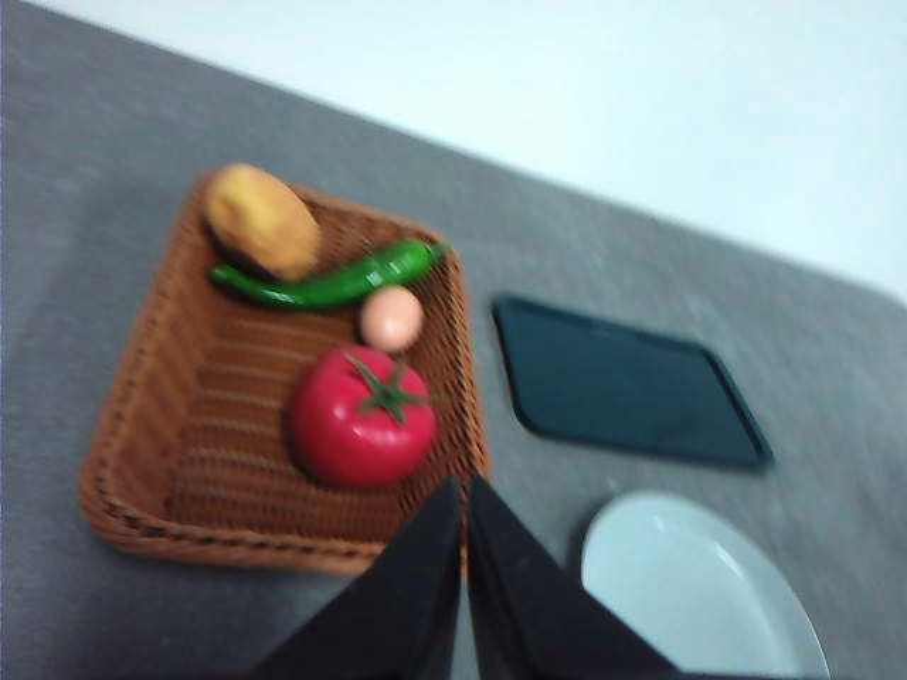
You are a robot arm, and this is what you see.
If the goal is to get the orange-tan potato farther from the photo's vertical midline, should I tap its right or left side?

right

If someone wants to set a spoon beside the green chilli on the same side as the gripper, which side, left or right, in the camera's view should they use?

right

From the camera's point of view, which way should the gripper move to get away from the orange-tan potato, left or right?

right

